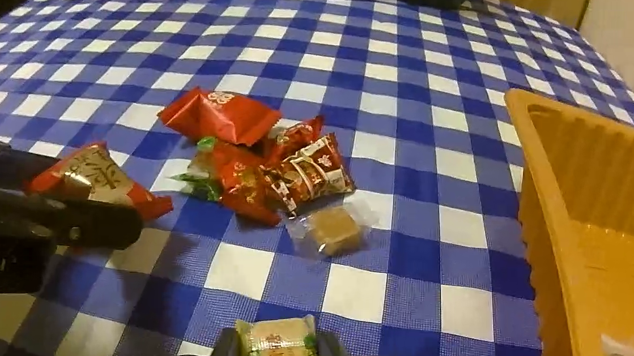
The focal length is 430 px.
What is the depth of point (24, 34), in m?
0.41
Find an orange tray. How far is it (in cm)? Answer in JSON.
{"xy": [626, 224], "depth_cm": 21.5}
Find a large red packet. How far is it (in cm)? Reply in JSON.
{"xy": [233, 118], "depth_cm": 24.4}
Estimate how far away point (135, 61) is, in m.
0.35
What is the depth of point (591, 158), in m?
0.20
